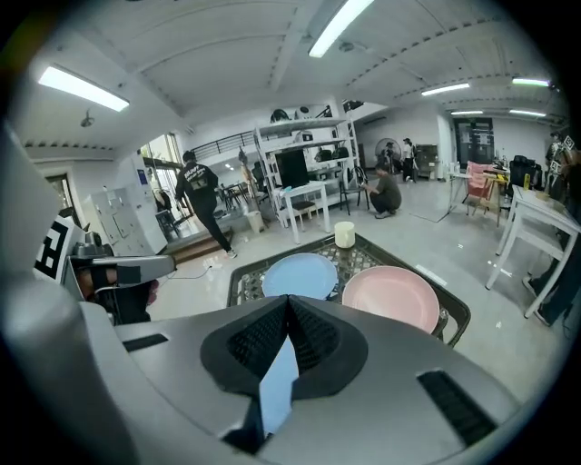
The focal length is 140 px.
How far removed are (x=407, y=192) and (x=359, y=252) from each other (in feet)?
11.904

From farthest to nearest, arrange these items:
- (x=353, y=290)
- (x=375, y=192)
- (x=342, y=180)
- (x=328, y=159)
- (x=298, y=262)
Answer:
(x=328, y=159)
(x=342, y=180)
(x=375, y=192)
(x=298, y=262)
(x=353, y=290)

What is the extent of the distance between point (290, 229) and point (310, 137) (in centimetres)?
180.2

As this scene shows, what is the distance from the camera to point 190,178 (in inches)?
59.37

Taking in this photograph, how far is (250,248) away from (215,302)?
101.6 cm

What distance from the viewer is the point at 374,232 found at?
1.729m

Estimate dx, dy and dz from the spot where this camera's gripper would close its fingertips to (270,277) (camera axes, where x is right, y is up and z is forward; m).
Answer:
(-0.065, -0.120, 0.369)

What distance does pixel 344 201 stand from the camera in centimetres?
292.3

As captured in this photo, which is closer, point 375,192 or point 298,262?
point 298,262

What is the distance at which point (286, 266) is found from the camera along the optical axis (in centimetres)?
51.9

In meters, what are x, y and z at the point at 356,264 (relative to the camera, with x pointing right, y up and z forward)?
(0.244, -0.132, 0.475)

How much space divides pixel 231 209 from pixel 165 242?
2.025 meters

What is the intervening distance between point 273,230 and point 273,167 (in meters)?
1.149

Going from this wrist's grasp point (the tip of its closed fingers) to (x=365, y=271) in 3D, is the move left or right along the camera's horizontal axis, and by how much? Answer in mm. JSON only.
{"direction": "right", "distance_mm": 233}

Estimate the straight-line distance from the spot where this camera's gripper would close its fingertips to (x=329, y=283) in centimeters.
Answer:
32.9

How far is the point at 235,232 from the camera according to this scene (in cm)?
286.0

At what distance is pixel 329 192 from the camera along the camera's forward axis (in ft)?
10.818

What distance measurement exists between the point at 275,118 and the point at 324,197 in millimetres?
1864

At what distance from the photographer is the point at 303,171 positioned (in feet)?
5.519

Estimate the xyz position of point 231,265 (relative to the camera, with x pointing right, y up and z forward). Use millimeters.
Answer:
(-841, -508, 1796)

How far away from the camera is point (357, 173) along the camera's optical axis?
7.104 feet

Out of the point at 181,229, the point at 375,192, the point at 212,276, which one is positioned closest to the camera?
the point at 212,276

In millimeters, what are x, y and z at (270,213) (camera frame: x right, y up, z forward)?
(-483, 358, 3114)

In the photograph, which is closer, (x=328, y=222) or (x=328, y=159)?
(x=328, y=222)

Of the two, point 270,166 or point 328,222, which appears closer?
point 328,222

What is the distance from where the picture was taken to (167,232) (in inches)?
118.97

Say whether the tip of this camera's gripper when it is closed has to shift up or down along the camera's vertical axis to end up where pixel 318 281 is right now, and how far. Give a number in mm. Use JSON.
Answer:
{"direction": "down", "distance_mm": 119}
